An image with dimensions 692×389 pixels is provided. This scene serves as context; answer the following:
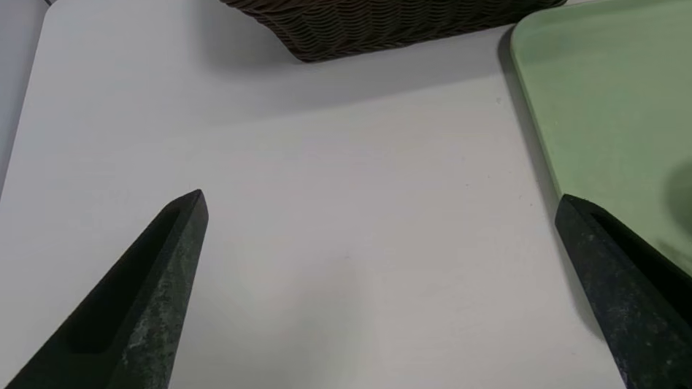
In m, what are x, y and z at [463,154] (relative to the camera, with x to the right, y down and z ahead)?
(0.086, -0.029, 0.344)

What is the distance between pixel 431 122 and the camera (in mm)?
362

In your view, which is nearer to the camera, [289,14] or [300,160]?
[289,14]

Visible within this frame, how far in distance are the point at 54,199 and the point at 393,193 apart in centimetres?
27.7

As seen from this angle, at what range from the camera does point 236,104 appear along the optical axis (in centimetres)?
40.1

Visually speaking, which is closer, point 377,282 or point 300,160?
point 377,282

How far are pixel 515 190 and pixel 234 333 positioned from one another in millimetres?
214

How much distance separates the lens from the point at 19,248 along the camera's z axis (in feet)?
1.200

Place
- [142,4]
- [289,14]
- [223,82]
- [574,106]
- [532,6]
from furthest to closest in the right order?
[142,4]
[223,82]
[532,6]
[574,106]
[289,14]

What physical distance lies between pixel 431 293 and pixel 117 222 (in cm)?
24.4

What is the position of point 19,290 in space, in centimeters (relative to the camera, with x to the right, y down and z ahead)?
(-24.6, 7.2, 34.8)

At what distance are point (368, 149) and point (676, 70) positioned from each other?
23.4 centimetres

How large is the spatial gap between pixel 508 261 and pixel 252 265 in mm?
173

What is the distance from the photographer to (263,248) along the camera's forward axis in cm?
33.4

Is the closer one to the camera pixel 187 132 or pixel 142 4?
pixel 187 132

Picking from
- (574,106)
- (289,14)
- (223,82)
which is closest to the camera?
(289,14)

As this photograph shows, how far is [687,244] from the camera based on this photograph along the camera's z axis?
287mm

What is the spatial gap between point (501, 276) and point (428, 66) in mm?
184

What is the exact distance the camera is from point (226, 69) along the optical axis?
42.2cm

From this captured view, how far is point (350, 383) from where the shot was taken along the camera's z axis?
0.280m

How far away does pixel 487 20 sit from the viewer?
38.3cm

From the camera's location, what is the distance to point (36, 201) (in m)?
0.386

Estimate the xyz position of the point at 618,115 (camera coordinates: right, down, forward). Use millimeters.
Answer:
(196, -56, 338)
